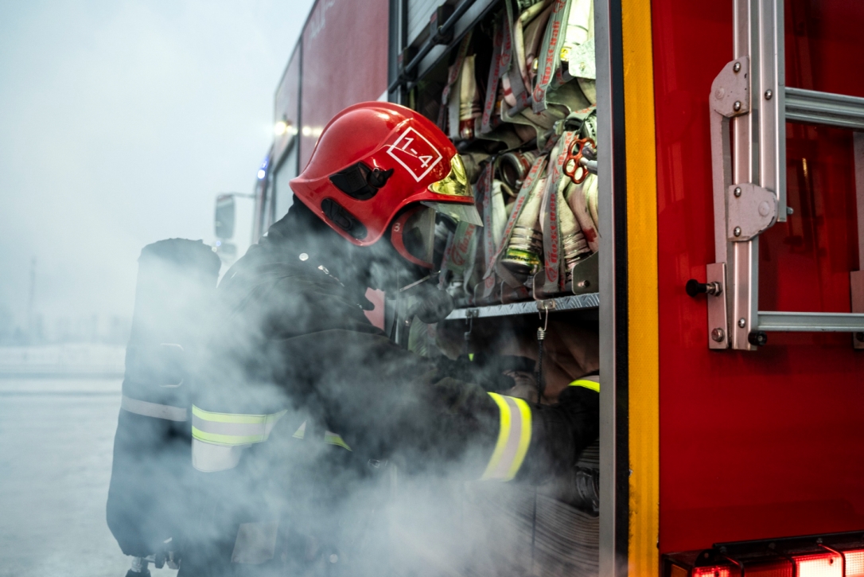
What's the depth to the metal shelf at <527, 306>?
1343 millimetres
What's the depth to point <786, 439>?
864 millimetres
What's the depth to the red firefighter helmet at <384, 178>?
1272 millimetres
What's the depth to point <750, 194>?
817 millimetres
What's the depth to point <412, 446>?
962 millimetres
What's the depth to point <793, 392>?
868 millimetres
